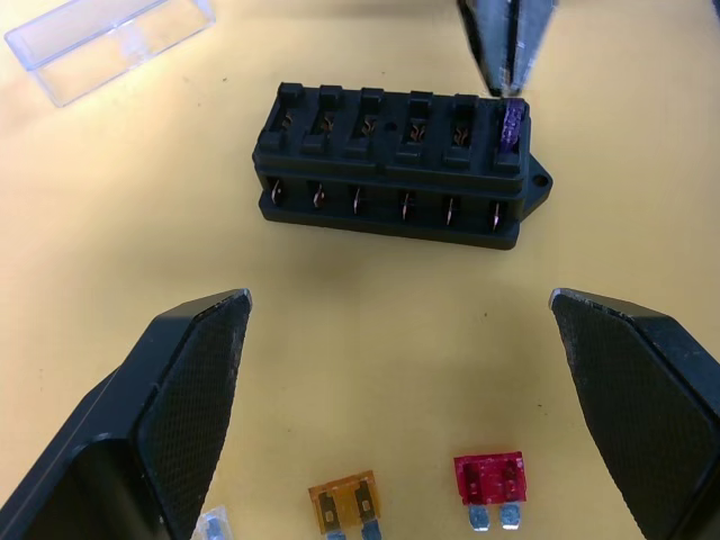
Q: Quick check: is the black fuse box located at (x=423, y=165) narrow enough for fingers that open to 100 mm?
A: yep
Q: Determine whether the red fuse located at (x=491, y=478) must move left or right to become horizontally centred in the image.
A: left
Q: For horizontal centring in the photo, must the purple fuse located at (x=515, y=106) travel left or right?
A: left
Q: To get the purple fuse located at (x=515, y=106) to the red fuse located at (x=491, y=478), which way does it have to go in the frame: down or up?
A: down
